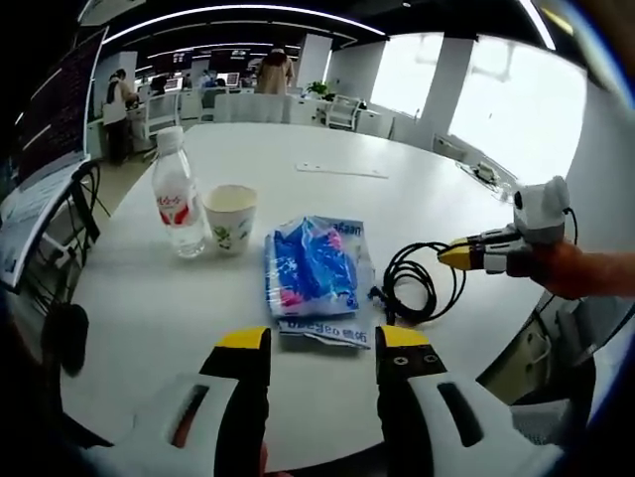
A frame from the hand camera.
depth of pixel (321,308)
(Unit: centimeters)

21.3 centimeters.

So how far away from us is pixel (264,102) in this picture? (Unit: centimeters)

92.8 centimeters.

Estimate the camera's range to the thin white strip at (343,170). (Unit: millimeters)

590 millimeters.

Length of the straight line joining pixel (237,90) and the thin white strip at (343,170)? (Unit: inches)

116.1 inches.

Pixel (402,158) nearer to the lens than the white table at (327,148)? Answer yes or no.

No.

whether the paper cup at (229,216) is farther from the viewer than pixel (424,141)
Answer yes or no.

No.

